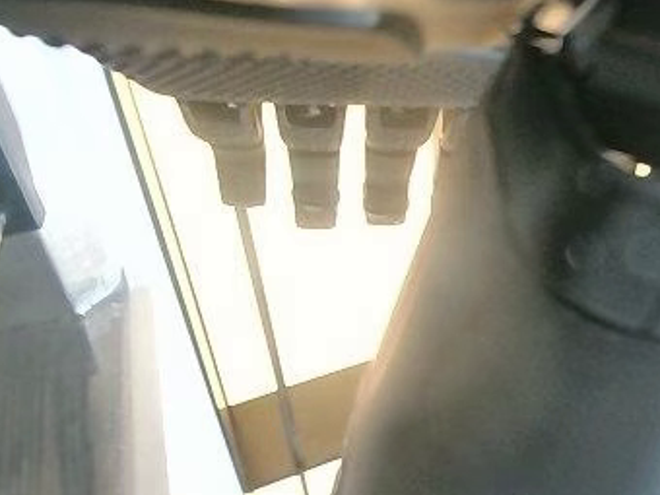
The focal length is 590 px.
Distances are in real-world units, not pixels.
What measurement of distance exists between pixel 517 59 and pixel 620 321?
0.027 metres

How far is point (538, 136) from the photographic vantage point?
53mm

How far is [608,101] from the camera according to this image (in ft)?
0.178

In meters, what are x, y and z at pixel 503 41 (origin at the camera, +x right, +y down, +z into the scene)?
(0.018, -0.021, 0.060)

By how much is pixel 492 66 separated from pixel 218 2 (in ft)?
0.108

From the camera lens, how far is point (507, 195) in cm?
5.4

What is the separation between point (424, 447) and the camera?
0.067 m

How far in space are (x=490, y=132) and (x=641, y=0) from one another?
0.057 feet

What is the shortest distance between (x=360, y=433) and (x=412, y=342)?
0.058 feet

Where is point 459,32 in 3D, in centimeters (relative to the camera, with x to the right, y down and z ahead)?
(1.3, -2.1, 5.8)

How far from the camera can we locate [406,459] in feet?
0.227

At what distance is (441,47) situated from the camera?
0.062m

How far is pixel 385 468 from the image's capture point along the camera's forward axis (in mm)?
72

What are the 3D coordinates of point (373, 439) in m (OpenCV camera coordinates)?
(0.006, 0.024, 0.073)

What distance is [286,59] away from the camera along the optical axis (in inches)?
2.92

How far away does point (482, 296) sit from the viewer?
57 mm

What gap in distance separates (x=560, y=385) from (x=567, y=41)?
0.033 m
